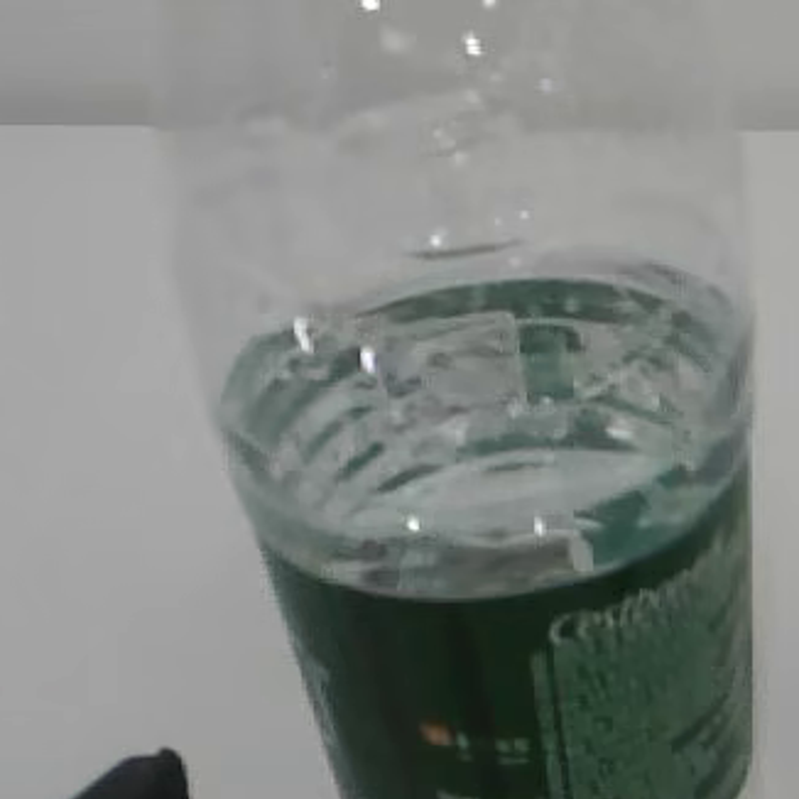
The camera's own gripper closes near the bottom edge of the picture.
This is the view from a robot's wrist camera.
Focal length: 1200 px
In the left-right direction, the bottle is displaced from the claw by 0.6 inches left.
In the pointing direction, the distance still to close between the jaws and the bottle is 9.5 inches.
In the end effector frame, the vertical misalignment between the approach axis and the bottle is 0.3 inches up.
